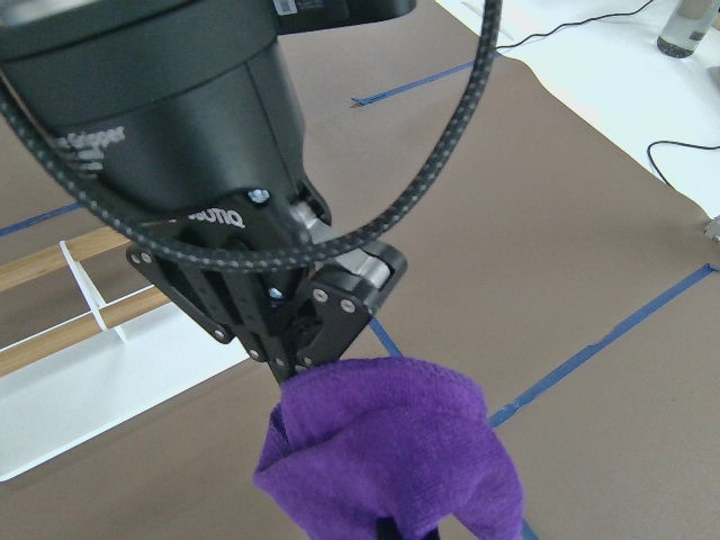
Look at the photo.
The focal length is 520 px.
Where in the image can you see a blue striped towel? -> Not in this picture.
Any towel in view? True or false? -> True.
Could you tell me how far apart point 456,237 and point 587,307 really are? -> 5.8 inches.
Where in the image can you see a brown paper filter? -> Not found.
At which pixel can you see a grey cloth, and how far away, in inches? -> Not in frame.
